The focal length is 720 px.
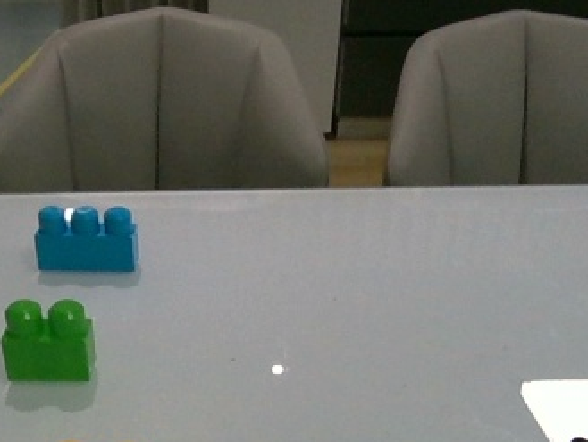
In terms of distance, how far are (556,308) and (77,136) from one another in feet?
2.21

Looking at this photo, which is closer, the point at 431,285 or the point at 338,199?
the point at 431,285

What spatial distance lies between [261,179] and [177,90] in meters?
0.17

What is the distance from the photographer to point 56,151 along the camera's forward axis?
1.00 meters

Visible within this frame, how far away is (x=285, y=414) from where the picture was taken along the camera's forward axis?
1.653 feet

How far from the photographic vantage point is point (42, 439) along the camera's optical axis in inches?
17.93

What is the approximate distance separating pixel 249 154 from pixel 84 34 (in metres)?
0.29

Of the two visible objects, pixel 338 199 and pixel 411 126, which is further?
pixel 411 126

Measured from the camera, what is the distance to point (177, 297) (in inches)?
25.32

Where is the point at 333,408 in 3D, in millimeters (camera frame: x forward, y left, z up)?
(513, -28, -135)

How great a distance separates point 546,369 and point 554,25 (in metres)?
0.68

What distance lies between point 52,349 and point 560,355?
1.312 ft

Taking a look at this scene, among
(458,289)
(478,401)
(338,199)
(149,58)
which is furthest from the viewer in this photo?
(149,58)

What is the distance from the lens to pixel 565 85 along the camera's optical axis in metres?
1.11

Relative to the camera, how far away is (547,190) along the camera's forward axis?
93.9cm

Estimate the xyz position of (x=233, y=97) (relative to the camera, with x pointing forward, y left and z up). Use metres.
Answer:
(1.028, 0.088, 0.172)

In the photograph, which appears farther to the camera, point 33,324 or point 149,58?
point 149,58

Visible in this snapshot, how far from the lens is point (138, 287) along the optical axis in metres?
0.66

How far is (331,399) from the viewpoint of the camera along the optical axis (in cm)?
52.4

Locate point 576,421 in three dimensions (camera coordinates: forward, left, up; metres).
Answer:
(0.519, -0.196, -0.141)

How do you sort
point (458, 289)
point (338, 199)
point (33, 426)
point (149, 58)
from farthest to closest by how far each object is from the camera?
point (149, 58), point (338, 199), point (458, 289), point (33, 426)

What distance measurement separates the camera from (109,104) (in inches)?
39.79

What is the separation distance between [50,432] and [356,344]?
10.11 inches
